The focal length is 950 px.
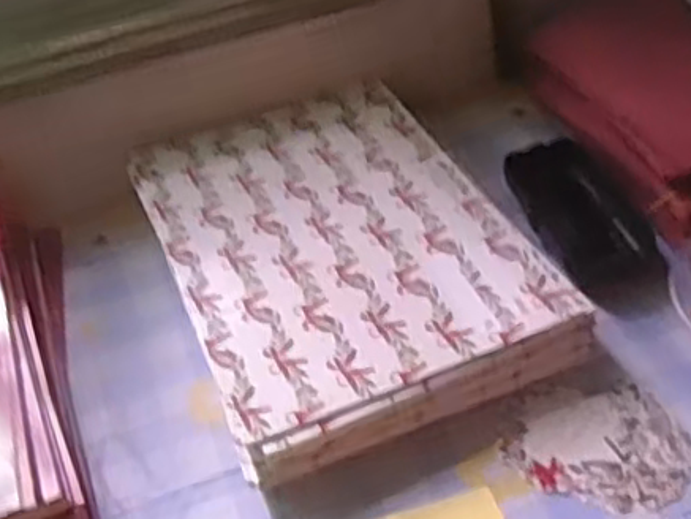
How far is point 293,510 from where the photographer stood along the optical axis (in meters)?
0.439

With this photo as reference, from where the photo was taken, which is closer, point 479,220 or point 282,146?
point 479,220

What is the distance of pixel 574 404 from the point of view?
46.1cm

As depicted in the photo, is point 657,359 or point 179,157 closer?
point 657,359

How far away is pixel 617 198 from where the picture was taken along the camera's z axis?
1.813 feet

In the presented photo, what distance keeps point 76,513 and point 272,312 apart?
137 mm

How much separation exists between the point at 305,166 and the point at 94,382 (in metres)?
0.179

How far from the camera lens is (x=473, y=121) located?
2.194 feet

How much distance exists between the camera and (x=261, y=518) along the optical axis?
0.440 meters

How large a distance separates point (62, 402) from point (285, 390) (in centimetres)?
14.1

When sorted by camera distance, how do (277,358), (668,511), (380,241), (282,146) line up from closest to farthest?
(668,511), (277,358), (380,241), (282,146)

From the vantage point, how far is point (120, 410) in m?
0.503

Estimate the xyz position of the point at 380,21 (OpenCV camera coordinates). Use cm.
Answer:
(2.4, -16.6, 66.3)

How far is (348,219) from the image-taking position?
0.538 m

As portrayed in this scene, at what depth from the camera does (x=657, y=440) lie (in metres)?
0.439

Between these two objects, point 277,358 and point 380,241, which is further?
point 380,241

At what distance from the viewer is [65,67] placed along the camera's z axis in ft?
2.034

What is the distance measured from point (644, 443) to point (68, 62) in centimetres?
42.5

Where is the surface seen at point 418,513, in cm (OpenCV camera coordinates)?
(3.3, 11.4, 42.8)

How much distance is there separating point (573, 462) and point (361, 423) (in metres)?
0.099

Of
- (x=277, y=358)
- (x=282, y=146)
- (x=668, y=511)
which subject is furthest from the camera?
(x=282, y=146)

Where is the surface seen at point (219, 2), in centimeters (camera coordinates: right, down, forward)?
(-8.6, -17.5, 64.6)

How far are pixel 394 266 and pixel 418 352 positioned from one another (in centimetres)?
6.3
